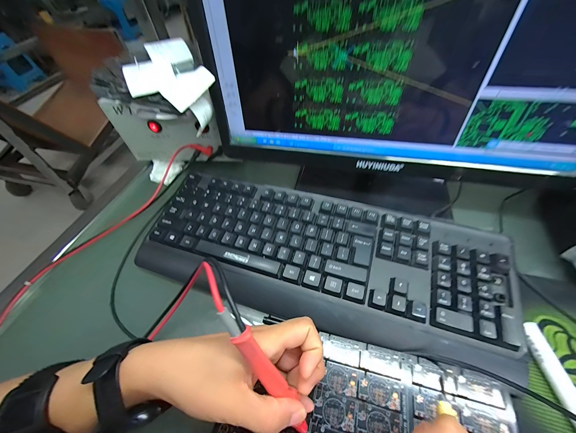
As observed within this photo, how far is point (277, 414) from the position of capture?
0.164 m

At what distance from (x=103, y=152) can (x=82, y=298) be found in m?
1.229

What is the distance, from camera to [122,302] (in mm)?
304

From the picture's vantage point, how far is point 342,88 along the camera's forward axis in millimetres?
267

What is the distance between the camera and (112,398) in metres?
0.173

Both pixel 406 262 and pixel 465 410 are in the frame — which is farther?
pixel 406 262

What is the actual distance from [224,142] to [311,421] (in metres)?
0.339

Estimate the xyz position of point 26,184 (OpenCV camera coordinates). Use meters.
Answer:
(-1.340, -0.161, 1.240)

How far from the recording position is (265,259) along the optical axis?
0.294 m

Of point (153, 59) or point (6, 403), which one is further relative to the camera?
point (153, 59)

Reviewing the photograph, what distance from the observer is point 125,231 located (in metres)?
0.385

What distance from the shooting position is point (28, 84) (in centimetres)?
176.6

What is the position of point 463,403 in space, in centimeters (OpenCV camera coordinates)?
(15.2, 16.2, 21.0)

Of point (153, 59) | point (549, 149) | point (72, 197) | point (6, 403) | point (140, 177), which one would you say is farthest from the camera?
point (72, 197)

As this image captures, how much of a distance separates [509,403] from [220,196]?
36.9cm

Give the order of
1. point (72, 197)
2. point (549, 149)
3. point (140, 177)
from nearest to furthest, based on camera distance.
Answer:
1. point (549, 149)
2. point (140, 177)
3. point (72, 197)

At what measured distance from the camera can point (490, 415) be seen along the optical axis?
8.04 inches

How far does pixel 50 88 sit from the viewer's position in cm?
126.8

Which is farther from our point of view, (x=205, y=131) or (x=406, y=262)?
(x=205, y=131)

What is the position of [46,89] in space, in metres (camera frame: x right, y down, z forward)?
(-1.255, -0.660, 1.260)

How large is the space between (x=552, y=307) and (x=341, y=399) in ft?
0.836

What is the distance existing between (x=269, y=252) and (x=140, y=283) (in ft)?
0.586

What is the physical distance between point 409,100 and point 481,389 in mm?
473
